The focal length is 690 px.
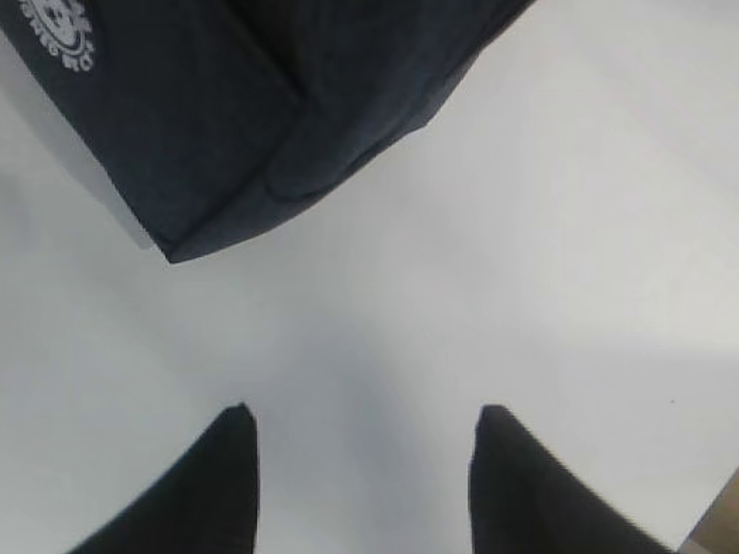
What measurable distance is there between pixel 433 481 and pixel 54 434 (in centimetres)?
11.9

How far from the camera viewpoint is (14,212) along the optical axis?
0.20 m

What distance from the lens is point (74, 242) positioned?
207 millimetres

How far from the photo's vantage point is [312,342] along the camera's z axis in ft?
0.74

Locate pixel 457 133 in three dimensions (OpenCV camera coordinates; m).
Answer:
(0.032, -0.053, 0.256)

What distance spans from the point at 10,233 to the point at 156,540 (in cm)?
15.4

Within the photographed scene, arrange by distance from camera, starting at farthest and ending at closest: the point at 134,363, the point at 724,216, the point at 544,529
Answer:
1. the point at 724,216
2. the point at 134,363
3. the point at 544,529

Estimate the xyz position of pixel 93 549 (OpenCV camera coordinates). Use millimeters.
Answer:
(-30, 30, 76)

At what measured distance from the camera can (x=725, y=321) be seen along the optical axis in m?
0.29

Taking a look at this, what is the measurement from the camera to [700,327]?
0.28 m

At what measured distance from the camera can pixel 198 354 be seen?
0.700 feet

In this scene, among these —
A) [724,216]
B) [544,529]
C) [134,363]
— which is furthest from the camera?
[724,216]

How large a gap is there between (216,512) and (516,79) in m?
0.22

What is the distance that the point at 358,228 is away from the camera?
9.32 inches

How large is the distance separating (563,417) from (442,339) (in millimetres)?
56

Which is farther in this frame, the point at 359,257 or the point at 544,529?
the point at 359,257

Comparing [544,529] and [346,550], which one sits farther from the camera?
[346,550]

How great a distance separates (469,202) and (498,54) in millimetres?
61

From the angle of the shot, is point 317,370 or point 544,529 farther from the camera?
point 317,370

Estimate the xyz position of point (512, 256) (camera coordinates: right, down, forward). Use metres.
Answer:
(0.052, -0.008, 0.256)

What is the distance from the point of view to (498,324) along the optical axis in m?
0.25

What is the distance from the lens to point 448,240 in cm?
24.8

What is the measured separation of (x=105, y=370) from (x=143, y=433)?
0.071 feet
